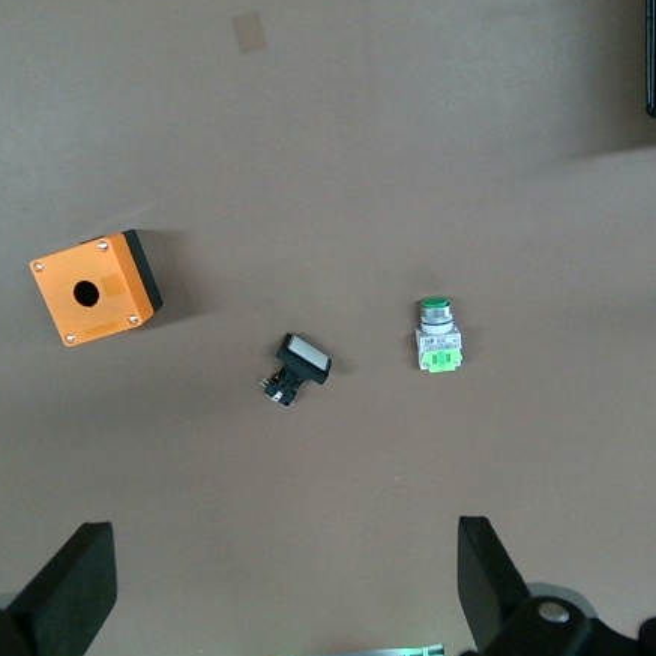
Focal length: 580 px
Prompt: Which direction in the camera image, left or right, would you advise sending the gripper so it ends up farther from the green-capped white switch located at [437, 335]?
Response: Left

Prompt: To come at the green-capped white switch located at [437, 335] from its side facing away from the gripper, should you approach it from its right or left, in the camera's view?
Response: Right

